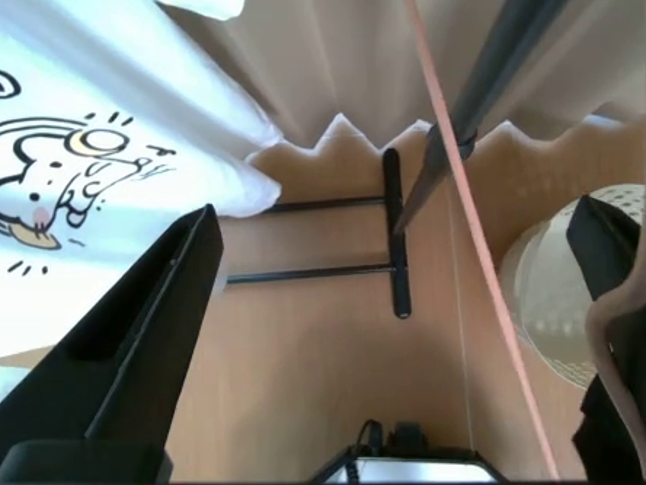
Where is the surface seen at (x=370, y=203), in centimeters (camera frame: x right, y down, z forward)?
(11.9, -9.8, 117.5)

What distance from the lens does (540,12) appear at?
156 mm

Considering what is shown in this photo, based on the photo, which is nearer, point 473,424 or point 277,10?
point 277,10

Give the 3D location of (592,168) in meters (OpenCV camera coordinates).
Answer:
(0.682, -0.188, 1.145)

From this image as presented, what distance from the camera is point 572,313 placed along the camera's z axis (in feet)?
3.617

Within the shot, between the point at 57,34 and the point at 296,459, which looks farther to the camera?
the point at 296,459

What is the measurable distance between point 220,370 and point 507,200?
2.687 feet

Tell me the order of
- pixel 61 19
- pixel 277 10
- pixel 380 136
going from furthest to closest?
pixel 380 136, pixel 277 10, pixel 61 19

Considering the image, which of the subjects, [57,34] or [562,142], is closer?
[57,34]

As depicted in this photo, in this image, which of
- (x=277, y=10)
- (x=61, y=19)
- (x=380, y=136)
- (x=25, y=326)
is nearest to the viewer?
(x=61, y=19)

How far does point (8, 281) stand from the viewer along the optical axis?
1.296 feet

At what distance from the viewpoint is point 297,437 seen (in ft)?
3.759

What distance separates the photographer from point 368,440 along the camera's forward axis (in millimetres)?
1081

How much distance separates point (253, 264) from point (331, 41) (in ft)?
2.009

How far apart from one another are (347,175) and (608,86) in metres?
0.604

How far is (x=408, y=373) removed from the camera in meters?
1.130

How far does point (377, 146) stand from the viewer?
114.1 centimetres

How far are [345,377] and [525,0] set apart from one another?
1.069 metres

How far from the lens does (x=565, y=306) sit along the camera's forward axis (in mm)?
1107

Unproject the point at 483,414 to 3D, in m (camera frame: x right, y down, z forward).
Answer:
(0.383, 0.409, 1.105)

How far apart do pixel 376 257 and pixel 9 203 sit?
0.852 m

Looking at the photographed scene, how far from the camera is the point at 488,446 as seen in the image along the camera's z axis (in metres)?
1.099

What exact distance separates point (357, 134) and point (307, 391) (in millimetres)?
640
